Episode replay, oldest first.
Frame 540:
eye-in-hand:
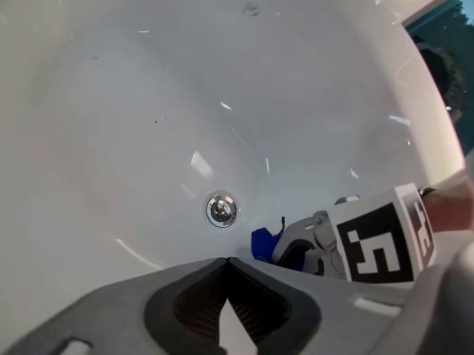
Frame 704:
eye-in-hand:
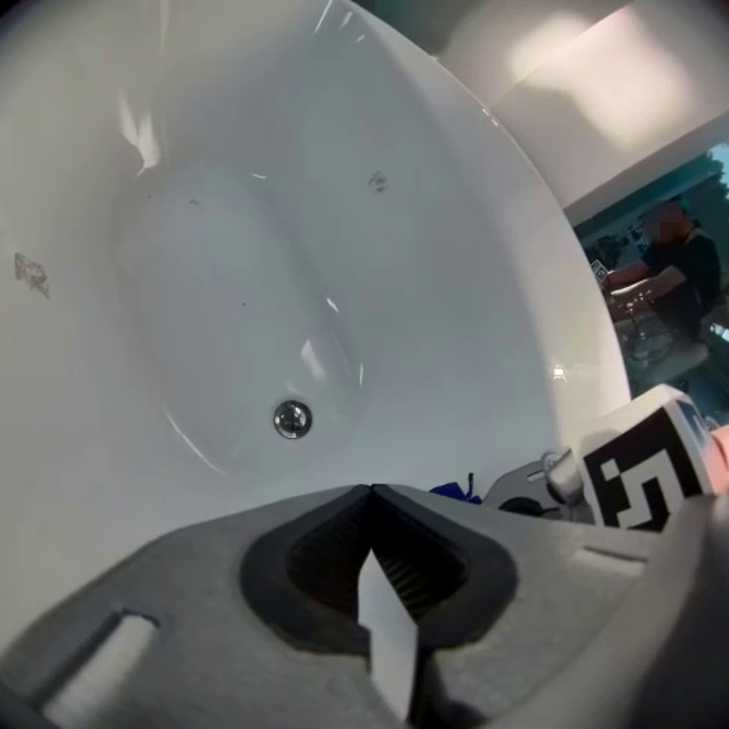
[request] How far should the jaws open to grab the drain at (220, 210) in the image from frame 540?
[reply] 7.6 centimetres.
